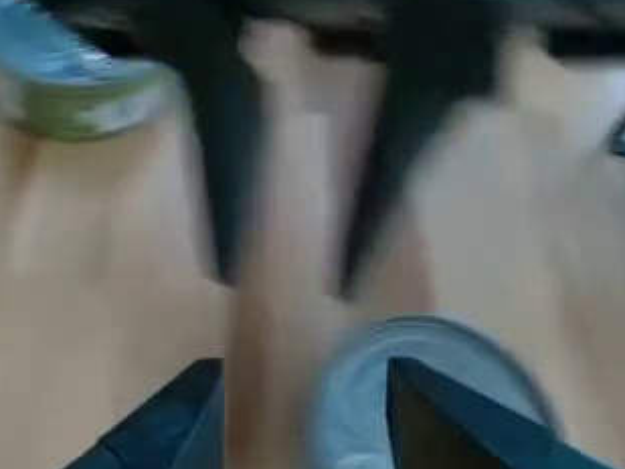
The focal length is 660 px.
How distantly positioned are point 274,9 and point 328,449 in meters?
0.132

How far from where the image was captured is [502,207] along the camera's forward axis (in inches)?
12.93

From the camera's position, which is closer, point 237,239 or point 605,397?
point 237,239

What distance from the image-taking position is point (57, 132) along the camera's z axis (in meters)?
0.283

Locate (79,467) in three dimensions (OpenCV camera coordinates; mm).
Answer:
(-24, 24, 64)

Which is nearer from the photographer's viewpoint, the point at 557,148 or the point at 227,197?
the point at 227,197

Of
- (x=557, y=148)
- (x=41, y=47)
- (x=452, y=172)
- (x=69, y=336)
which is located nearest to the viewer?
(x=69, y=336)

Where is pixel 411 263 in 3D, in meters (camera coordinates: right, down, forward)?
(0.043, 0.013, 0.293)

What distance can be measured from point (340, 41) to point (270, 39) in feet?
0.585

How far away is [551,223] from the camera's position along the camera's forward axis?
0.329 metres

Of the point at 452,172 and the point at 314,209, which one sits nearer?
the point at 314,209

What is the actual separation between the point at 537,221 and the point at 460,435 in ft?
0.877

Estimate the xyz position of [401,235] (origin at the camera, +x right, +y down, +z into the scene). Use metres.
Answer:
(0.039, 0.001, 0.302)

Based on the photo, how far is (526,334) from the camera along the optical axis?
0.284m

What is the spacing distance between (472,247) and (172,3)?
0.611 ft

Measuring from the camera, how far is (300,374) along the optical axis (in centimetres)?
24.7

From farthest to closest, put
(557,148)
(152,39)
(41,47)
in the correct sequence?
(557,148) > (41,47) > (152,39)

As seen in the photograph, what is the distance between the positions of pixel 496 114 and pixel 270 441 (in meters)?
0.229

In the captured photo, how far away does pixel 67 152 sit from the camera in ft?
0.933

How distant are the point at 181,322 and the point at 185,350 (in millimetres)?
12

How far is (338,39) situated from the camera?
19.6 centimetres

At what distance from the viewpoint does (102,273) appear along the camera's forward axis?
0.252m

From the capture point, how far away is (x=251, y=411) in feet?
0.766
